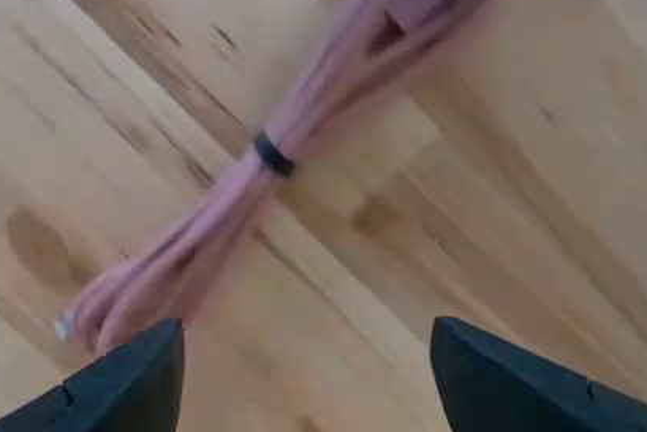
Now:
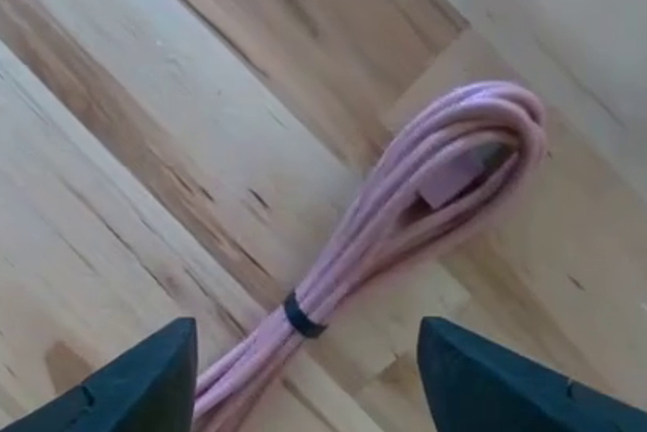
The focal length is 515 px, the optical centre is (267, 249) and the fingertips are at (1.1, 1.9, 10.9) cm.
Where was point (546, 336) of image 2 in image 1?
[517, 173]
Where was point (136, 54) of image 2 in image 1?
out of view
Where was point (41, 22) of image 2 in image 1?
out of view
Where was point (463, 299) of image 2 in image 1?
[433, 138]
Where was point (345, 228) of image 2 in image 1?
[314, 61]
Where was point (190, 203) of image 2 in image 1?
[154, 47]
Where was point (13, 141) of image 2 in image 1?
out of view
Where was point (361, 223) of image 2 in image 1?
[329, 50]
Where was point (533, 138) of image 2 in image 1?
out of view
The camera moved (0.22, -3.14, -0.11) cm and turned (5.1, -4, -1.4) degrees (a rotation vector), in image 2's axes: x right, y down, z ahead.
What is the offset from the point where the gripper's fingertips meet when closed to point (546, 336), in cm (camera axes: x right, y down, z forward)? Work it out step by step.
Match in image 1: (517, 173)
Lens distortion: small
Corrected for the turn = (517, 173) rotated by (-5.1, 4, 1.4) degrees = (562, 224)
Shift in y = 224 - 336 = -112 px
Pixels from centre = 224 - 249 = -25 px
Depth = (focal length × move down - pixels from centre × move ahead) / shift = (515 × (-3.14) - (-25) × (-0.11)) / (-112) = (-1617.1 - 2.75) / (-112) = -1619.85 / (-112) = 14.5 cm
Right of the camera = (x - centre x) × depth / focal length = (546 - 267) × 14.5 / 515 = 7.9 cm
Down from the camera = (y - centre y) × depth / focal length = (336 - 249) × 14.5 / 515 = 2.4 cm
From the fingertips = (right, down, depth) - fingertips = (7.9, 2.4, 14.5) - (1.1, 1.9, 10.9) = (6.8, 0.5, 3.6) cm
Between the fingers? no
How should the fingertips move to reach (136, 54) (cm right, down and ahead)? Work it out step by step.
Match in image 1: out of view, so can't triangulate
Depth by eye ≈ 14.7 cm
Right of the camera = (x - centre x) × depth / focal length = (136 - 267) × 14.7 / 515 = -3.7 cm
Down from the camera = (y - centre y) × depth / focal length = (54 - 249) × 14.7 / 515 = -5.6 cm
From the fingertips = (right, down, depth) - fingertips = (-3.7, -5.6, 14.7) - (1.1, 1.9, 10.9) = (-4.8, -7.5, 3.8) cm
Between the fingers? no
